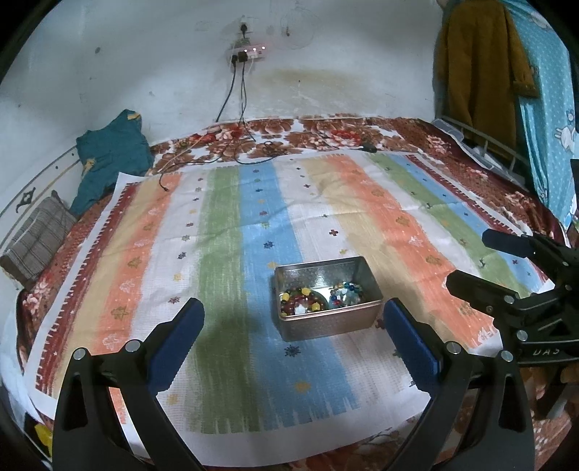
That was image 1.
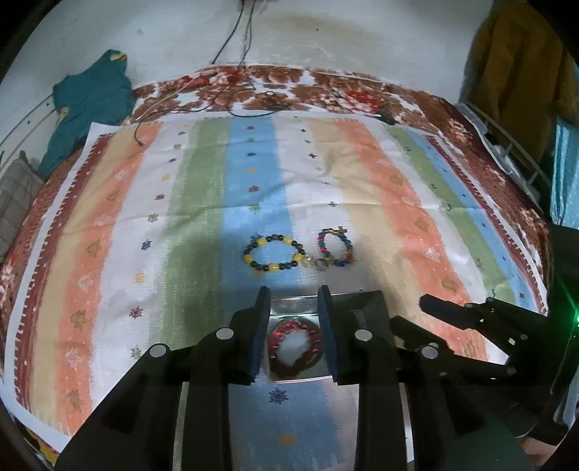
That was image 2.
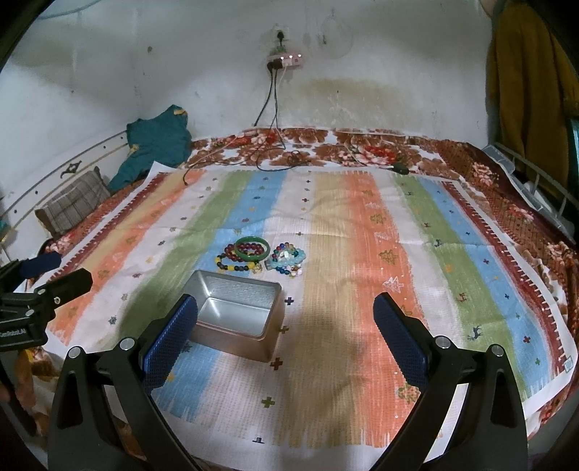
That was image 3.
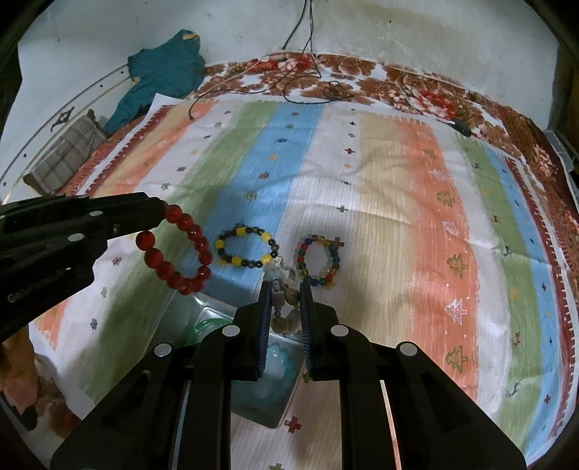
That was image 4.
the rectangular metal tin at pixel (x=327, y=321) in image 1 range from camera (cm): 26.8
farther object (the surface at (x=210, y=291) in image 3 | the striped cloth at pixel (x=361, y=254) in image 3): striped cloth at pixel (x=361, y=254) in image 3
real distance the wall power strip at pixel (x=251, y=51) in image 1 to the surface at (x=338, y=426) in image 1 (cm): 119.1
